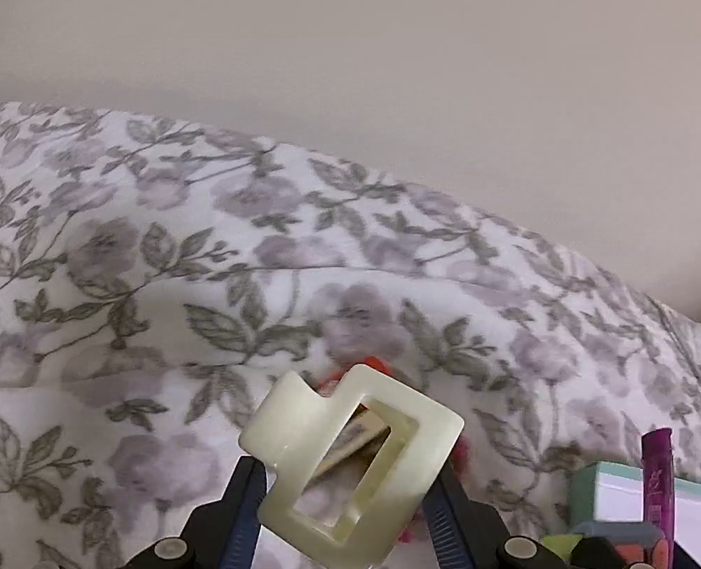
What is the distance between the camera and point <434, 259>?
about 35.9 centimetres
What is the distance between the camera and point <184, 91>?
about 41.3 centimetres
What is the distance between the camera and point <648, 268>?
about 42.7 centimetres
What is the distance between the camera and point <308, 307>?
about 29.5 centimetres
